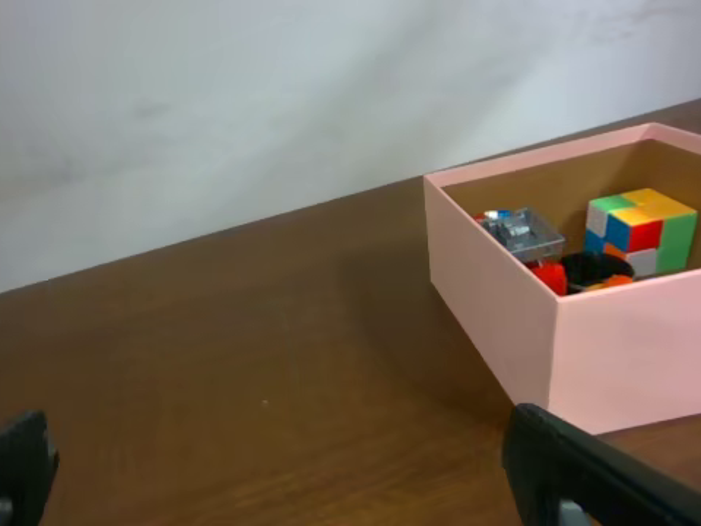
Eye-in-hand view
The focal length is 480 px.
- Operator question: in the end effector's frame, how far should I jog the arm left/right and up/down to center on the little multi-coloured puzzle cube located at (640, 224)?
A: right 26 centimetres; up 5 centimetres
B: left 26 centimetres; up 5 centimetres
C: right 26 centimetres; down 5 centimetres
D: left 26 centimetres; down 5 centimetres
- C
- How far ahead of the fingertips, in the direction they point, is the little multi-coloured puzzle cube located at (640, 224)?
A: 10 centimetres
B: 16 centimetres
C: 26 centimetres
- C
